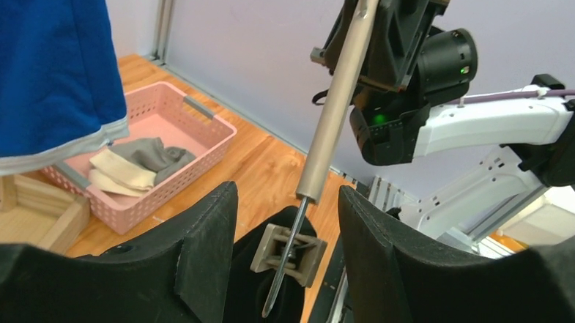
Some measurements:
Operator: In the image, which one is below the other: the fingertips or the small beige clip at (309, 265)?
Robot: the small beige clip at (309, 265)
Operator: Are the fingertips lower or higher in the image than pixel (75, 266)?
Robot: higher
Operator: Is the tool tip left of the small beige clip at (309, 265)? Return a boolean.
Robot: true
